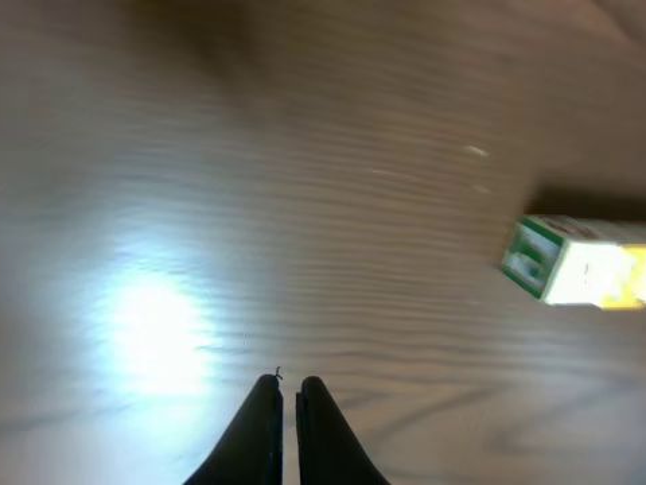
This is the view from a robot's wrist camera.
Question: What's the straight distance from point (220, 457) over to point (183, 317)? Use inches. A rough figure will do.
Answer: I get 5 inches.

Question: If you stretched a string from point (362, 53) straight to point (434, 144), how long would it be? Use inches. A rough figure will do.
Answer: Estimated: 2 inches.

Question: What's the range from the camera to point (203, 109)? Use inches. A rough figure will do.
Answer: It's 6 inches away.

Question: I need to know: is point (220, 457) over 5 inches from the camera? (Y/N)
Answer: N

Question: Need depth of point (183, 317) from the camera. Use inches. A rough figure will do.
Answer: Its depth is about 7 inches.

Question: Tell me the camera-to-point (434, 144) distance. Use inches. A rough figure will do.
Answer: Maybe 7 inches.

